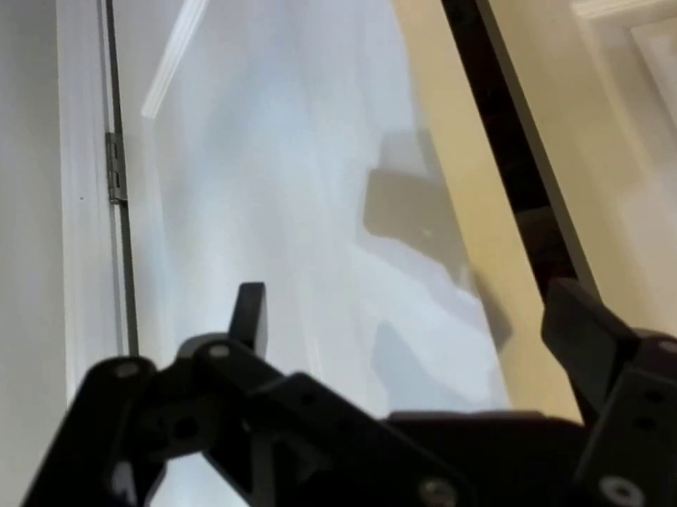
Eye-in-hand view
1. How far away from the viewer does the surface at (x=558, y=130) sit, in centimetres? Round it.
51 centimetres from the camera.
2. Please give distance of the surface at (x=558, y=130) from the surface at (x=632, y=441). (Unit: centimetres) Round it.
approx 48 centimetres
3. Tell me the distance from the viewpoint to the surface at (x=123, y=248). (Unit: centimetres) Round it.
Estimated at 55 centimetres.
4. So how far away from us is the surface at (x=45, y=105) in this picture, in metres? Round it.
Roughly 0.60 metres from the viewpoint.
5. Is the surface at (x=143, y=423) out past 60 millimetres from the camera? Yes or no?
Yes.
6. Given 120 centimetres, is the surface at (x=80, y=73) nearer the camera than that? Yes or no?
Yes.
